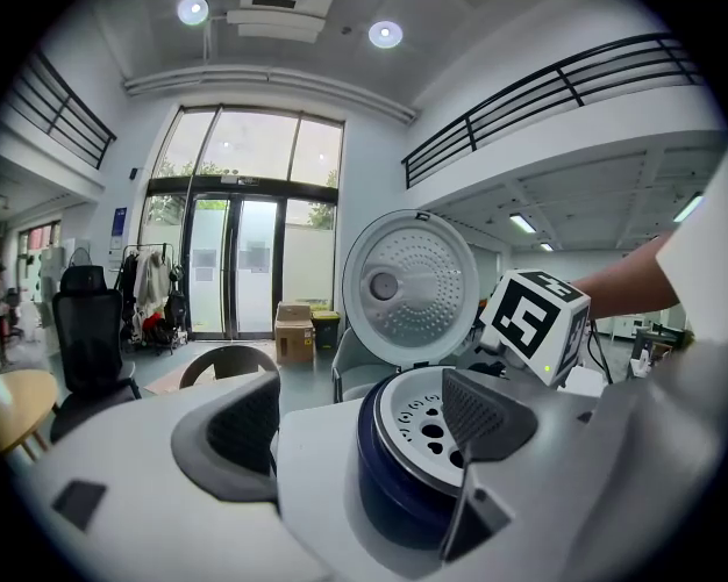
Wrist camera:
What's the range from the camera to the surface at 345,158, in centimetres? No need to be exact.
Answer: 342 cm.
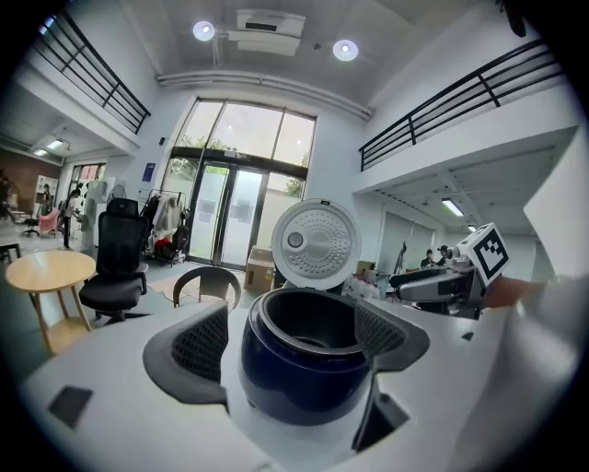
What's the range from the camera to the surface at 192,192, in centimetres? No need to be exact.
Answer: 335 cm.
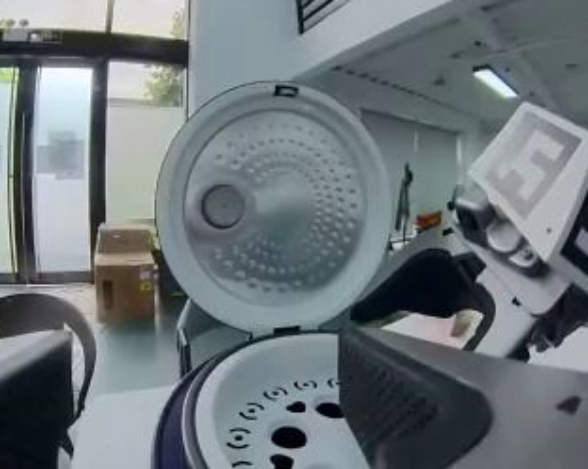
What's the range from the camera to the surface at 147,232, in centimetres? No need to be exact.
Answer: 291 cm.
